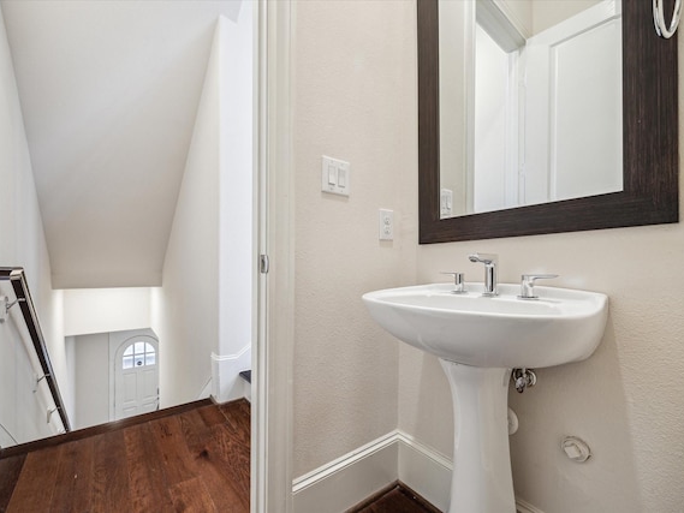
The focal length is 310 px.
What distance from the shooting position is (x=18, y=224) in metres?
2.00

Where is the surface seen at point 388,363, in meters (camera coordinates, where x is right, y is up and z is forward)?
(0.18, -0.41, 1.21)

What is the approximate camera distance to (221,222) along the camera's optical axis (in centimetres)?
190

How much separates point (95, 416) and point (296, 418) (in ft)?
20.2

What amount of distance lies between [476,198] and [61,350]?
491 centimetres

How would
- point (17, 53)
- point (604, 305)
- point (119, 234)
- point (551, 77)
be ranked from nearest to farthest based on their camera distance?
point (604, 305)
point (551, 77)
point (17, 53)
point (119, 234)

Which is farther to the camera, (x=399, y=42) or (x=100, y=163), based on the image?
(x=100, y=163)

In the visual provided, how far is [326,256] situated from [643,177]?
81 centimetres

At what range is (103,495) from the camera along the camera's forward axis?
46.2 inches

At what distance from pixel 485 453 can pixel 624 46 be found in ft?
3.49

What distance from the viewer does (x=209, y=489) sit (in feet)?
3.96

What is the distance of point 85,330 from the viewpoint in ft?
14.5

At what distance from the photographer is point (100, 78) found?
2.01m

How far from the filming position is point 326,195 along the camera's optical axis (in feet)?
3.35

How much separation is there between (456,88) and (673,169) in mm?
719

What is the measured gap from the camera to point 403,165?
124 cm

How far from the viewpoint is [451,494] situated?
2.91 feet

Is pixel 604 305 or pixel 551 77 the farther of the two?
pixel 551 77

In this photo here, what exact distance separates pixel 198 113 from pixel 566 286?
2.58 meters

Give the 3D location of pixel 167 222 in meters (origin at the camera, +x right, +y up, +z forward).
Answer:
(-1.84, 0.36, 3.26)

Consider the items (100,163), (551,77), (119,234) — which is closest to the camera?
(551,77)

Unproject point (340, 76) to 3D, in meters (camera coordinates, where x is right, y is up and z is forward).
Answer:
(-0.01, 0.61, 1.06)

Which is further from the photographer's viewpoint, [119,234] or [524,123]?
[119,234]
